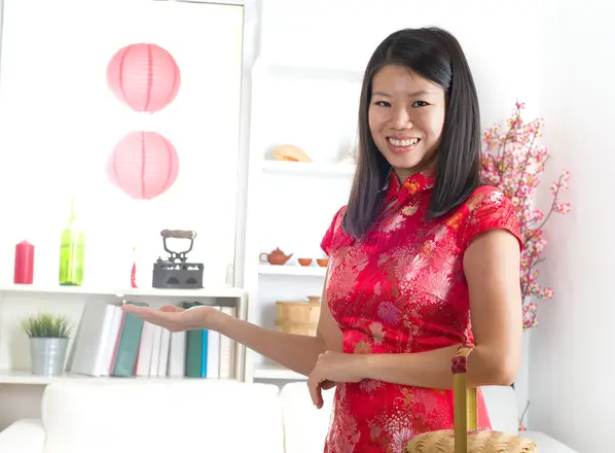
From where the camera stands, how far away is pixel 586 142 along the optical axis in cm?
332

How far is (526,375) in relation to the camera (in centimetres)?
380

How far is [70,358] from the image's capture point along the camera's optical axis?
141 inches

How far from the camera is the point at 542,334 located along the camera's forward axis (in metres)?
3.66

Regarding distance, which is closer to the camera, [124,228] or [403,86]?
[403,86]

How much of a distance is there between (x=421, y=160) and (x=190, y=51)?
2.76 m

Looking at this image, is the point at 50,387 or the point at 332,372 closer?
the point at 332,372

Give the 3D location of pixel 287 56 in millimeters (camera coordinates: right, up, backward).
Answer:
(-88, 750, -3668)

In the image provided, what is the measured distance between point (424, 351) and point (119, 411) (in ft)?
5.90

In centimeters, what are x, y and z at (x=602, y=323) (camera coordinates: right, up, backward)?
(111, -37, -313)

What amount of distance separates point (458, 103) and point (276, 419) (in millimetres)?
1898

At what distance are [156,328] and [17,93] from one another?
49.0 inches

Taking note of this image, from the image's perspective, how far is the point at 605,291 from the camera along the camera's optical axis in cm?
311

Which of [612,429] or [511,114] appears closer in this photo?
[612,429]

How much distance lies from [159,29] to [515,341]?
121 inches

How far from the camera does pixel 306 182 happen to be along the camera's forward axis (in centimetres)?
372

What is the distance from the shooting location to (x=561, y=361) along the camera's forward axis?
11.4 ft

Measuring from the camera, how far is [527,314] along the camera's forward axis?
3.56m

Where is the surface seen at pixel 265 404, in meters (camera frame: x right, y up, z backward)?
(-0.14, -0.61, -2.87)

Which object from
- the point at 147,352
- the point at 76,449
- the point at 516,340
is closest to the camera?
the point at 516,340

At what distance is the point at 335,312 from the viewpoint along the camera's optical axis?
1248 millimetres

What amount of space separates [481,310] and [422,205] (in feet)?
0.68

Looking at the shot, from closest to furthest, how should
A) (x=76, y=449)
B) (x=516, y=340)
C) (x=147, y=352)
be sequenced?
1. (x=516, y=340)
2. (x=76, y=449)
3. (x=147, y=352)
